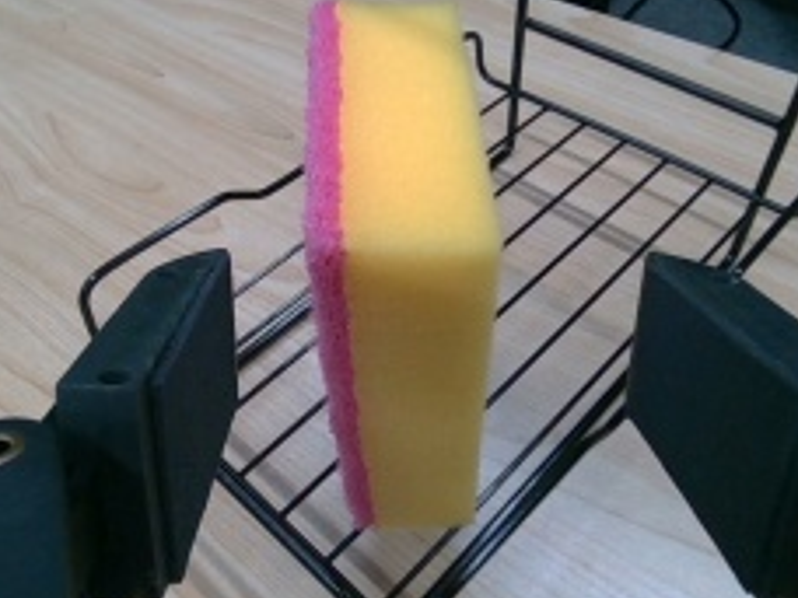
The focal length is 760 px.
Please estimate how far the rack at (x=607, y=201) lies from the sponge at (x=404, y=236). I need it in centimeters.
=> 22.6cm
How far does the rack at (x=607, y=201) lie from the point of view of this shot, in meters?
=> 0.315m
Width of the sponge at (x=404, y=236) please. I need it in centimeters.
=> 2.8cm
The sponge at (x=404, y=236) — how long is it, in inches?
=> 4.5in
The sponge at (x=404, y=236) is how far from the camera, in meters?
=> 0.111m
